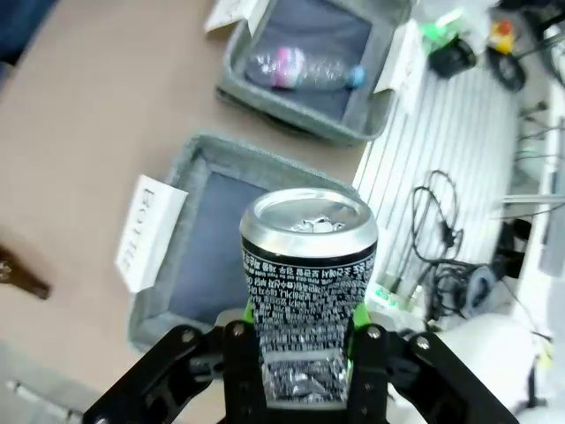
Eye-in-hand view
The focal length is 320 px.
Query: what depth is the spot at pixel <317, 55> at
Answer in cm.
Result: The spot at pixel <317, 55> sits 44.9 cm from the camera.
Query: Between the spot at pixel <533, 53> and the dark can at <309, 266>, which is nearer the lens?
Result: Depth-wise, of the dark can at <309, 266> and the spot at pixel <533, 53>, the nearer is the dark can at <309, 266>.
Query: Camera distance of the spot at pixel <157, 264>, in cm?
Result: The spot at pixel <157, 264> is at a depth of 37.0 cm.
Query: 58 cm — is the spot at pixel <98, 203> closer than that to the camera?
Result: Yep.
Query: For this image, determine the depth of the spot at pixel <425, 80>. Answer in cm.
Result: The z-distance from the camera to the spot at pixel <425, 80> is 66.0 cm.
